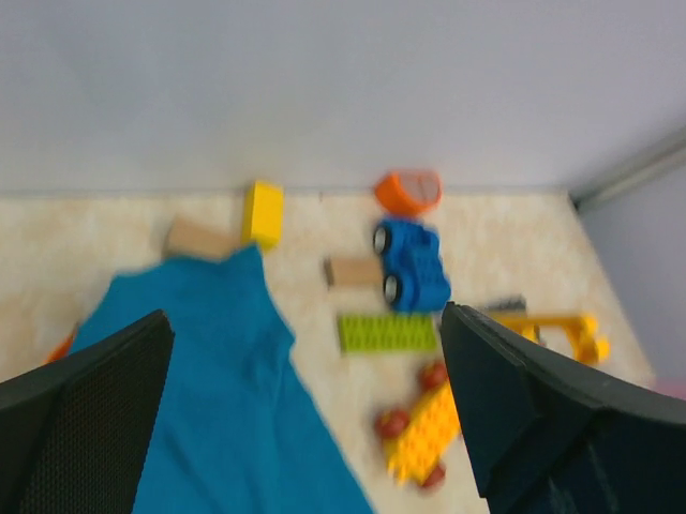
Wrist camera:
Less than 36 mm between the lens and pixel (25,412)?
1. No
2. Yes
1.
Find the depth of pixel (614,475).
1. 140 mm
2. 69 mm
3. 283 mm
2.
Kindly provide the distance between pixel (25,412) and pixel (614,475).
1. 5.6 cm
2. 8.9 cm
2.
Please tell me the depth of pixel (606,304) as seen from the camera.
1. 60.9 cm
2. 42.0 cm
1.
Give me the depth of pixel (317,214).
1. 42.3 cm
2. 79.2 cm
1.
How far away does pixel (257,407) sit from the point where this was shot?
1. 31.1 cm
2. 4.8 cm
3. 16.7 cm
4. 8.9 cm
1.
